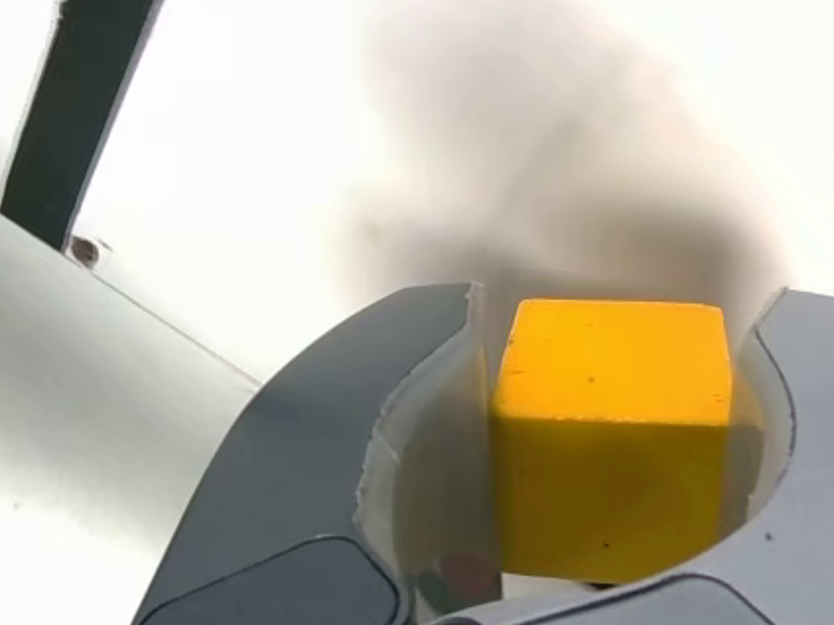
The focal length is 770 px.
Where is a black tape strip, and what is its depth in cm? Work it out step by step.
Position in the image: (103, 50)
Opposite edges: (52, 41), (132, 70)
Size in the image = sqrt((132 - 52)**2 + (70 - 41)**2) = 85 px
Physical size ~ 2.0 cm
Depth = focal length * physical size / size in the image = 770 * 2.0 / 85 = 18.1 cm
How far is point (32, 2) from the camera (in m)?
0.178
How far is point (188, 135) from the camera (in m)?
0.189
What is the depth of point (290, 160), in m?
0.189
